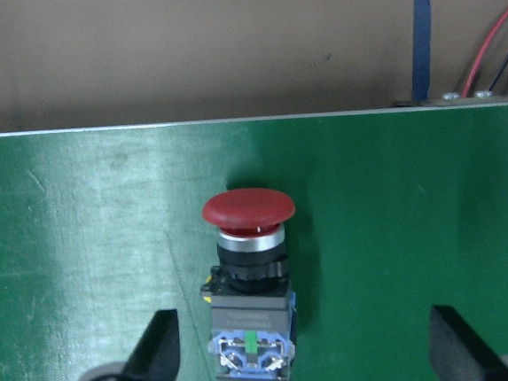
How much does the red-capped button measure along its longest side? Report lengths in cm.
It's 4.1 cm long.
distance camera the red-capped button
Report lengths in cm.
The red-capped button sits about 17.4 cm away.
